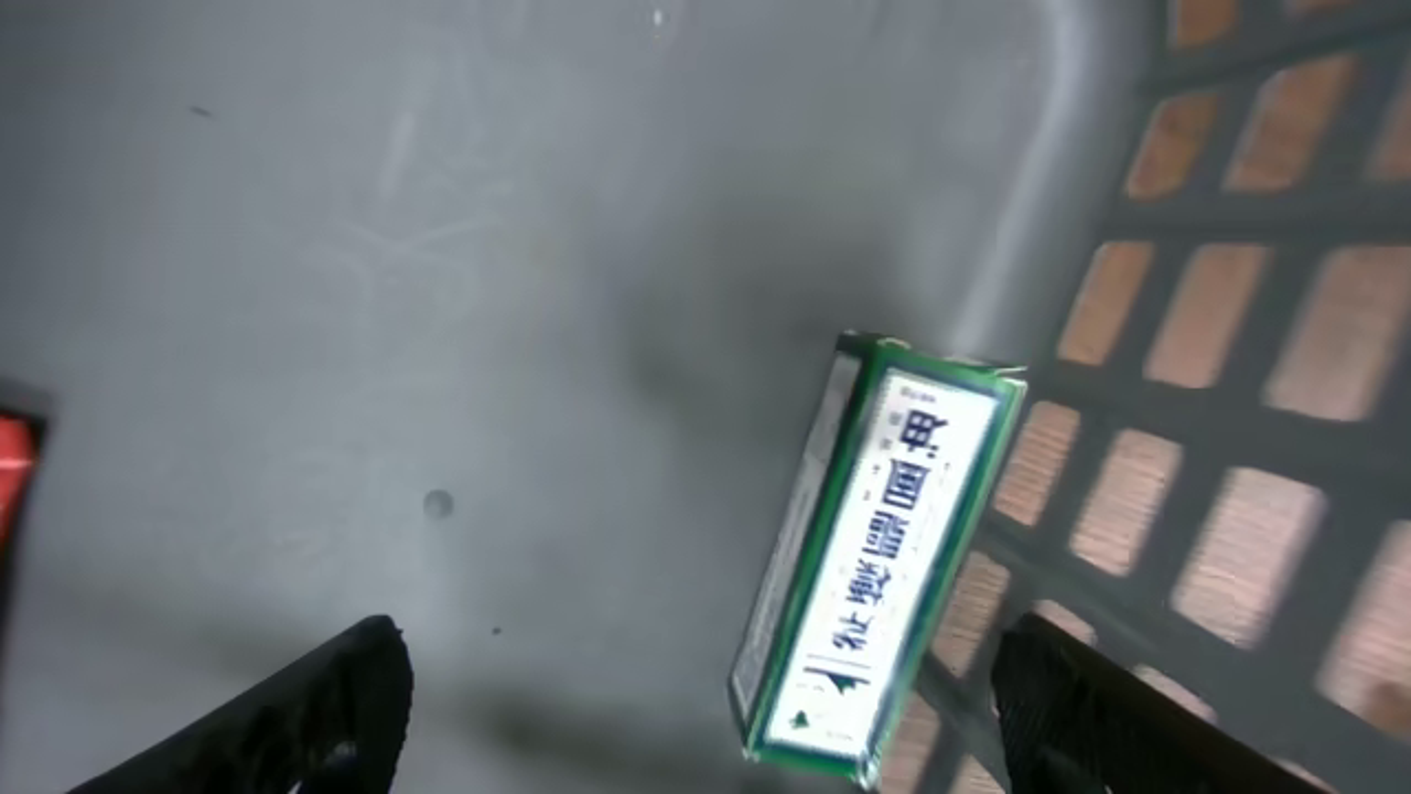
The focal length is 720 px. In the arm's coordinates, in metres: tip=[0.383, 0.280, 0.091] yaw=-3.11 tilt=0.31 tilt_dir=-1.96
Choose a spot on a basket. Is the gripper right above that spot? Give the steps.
Basket: pixel (331, 263)
Going straight down, the gripper lands at: (661, 490)
Gap right in the image: about -0.067 m
Gap up in the image: about 0.050 m
Image right, in the arm's axes = (cos(yaw), sin(yaw)) = (cos(-3.11), sin(-3.11)) = (-1.000, -0.032)
Image up, in the arm's axes = (-sin(yaw), cos(yaw)) = (0.032, -1.000)
Move = gap right * image right + gap up * image up = -0.067 * (-1.000, -0.032) + 0.050 * (0.032, -1.000) = (0.069, -0.048) m
New position = tip + move = (0.383, 0.280) + (0.069, -0.048) = (0.452, 0.232) m
Distance to move = sqrt(0.069^2 + (-0.048)^2) = 0.084 m
Lined up (within 0.02 m)? 0.084 >= 0.02, so no
